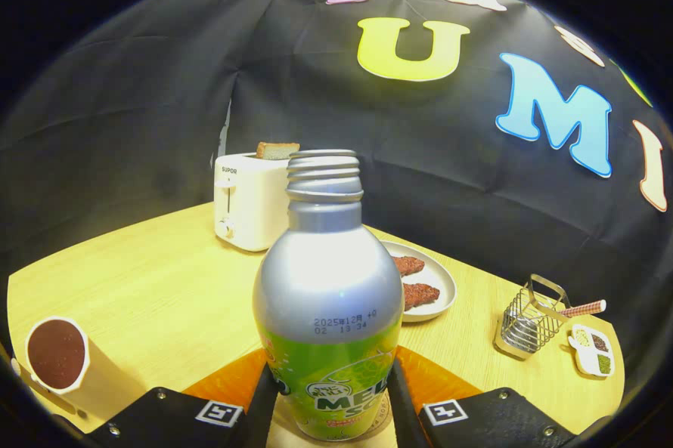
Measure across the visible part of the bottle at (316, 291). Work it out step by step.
Actual span ≈ 5.9 cm
Edges: (254, 281), (404, 306)
Apparent span = sqrt((404 - 254)^2 + (306 - 281)^2) = 152 px
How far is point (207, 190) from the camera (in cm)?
93.0
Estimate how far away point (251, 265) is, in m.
0.40
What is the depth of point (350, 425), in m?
0.11
